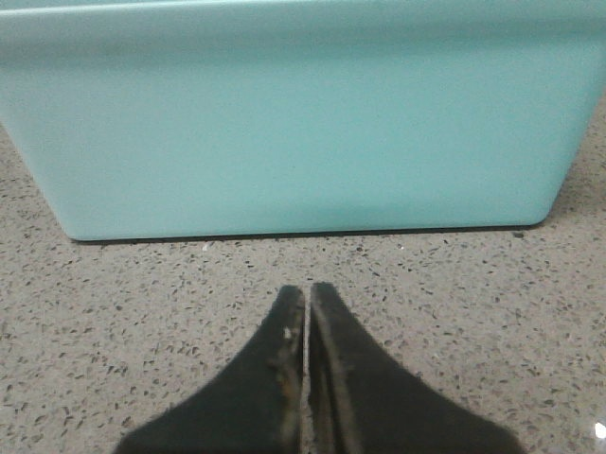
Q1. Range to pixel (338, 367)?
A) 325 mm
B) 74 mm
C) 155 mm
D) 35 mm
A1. B

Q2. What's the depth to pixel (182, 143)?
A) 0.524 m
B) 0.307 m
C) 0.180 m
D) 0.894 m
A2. C

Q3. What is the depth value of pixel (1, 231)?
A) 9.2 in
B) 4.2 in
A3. A

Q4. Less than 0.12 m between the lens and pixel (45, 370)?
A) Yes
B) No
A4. B

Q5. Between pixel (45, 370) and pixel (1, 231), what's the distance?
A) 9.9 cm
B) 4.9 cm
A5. A

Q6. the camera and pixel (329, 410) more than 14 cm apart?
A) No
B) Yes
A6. A

